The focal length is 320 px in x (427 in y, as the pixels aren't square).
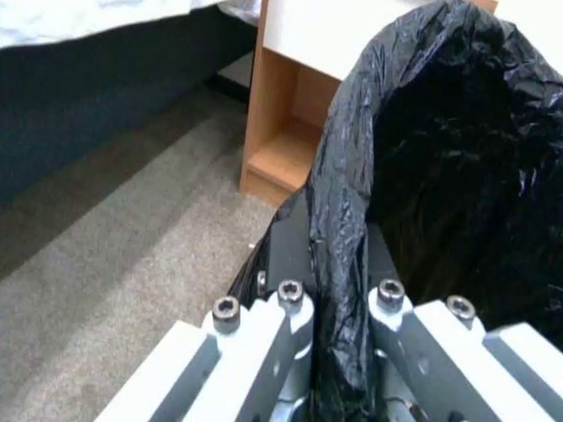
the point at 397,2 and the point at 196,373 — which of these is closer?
the point at 196,373

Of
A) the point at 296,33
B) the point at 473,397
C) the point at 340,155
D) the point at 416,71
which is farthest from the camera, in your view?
the point at 296,33

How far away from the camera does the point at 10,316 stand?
48.8 cm

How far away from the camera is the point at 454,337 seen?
0.237ft

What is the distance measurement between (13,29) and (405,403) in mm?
367

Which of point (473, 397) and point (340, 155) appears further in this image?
point (340, 155)

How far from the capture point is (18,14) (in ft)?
0.922

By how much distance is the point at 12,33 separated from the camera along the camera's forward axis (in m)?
0.283

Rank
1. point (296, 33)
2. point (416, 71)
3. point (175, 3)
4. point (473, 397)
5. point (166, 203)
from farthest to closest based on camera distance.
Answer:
point (166, 203)
point (296, 33)
point (175, 3)
point (416, 71)
point (473, 397)

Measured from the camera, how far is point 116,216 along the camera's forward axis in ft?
2.178

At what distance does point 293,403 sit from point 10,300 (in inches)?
23.48

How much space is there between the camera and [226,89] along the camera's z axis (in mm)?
1146

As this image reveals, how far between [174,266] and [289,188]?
0.955 ft

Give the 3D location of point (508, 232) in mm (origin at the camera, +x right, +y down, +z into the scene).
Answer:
(145, 10, 199)

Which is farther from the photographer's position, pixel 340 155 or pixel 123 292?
pixel 123 292

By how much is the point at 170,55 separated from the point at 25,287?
0.374 metres

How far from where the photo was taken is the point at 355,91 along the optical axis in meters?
0.120

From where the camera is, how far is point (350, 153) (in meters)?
0.111

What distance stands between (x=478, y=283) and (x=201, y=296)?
473 millimetres

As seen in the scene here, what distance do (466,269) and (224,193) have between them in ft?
2.082

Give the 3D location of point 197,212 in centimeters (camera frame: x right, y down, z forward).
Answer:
(-18.8, 0.2, 72.5)

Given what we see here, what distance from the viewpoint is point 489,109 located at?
6.79 inches

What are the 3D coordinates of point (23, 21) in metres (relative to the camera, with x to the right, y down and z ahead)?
(-0.228, -0.126, 0.288)
